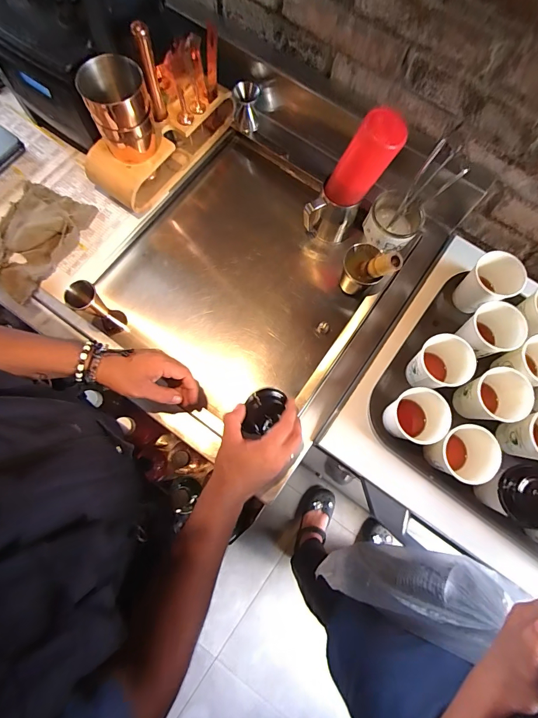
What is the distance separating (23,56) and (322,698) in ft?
5.90

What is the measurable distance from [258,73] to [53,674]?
2.850ft

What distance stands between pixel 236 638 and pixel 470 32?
1.63 m

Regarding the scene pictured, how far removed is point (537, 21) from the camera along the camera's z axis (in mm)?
431

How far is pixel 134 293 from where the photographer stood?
653 mm

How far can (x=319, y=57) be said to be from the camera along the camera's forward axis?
24.04 inches

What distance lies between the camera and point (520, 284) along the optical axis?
560mm

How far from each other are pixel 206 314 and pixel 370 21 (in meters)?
0.50

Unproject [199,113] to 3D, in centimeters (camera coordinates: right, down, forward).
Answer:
(-12.0, -42.5, 62.7)

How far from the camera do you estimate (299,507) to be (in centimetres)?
132.6

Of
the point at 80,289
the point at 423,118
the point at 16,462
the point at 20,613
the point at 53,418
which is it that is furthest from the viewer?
the point at 423,118

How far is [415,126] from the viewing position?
0.60m

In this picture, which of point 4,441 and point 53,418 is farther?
point 53,418

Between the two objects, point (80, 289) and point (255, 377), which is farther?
point (255, 377)

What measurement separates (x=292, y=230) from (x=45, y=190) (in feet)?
1.49

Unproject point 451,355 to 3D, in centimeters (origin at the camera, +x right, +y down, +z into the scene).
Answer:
(27.2, -0.6, 53.9)

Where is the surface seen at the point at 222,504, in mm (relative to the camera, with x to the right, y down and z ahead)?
(-60, 184, 460)

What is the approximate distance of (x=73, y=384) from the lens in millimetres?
518

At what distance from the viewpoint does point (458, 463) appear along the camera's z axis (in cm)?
52.9

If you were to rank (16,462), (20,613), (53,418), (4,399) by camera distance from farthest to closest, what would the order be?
(53,418) → (4,399) → (16,462) → (20,613)

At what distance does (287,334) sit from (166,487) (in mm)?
361

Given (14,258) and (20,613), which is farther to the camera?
(14,258)

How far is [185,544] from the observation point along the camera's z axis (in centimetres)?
43.7
